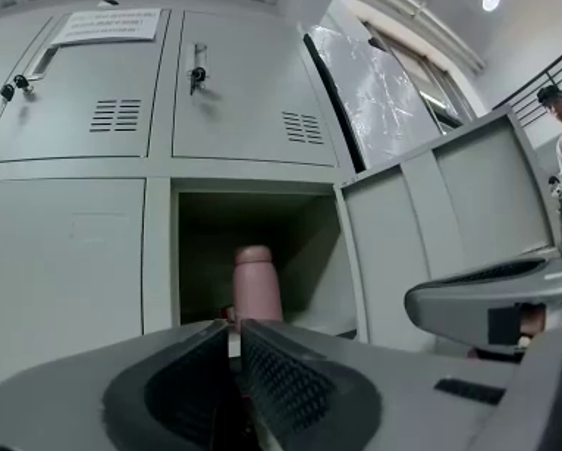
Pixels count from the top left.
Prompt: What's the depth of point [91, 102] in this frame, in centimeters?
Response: 21.5 centimeters from the camera.

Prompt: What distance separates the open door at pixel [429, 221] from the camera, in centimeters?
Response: I'd say 25.3 centimeters.

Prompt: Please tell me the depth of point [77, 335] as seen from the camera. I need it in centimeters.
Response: Somewhere near 15.3 centimeters.

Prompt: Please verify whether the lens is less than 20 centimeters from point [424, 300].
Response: yes

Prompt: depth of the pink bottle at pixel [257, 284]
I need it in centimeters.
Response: 33.7 centimeters from the camera.

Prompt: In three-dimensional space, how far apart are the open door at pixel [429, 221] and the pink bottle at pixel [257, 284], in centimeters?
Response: Around 24.8 centimeters, point to point.

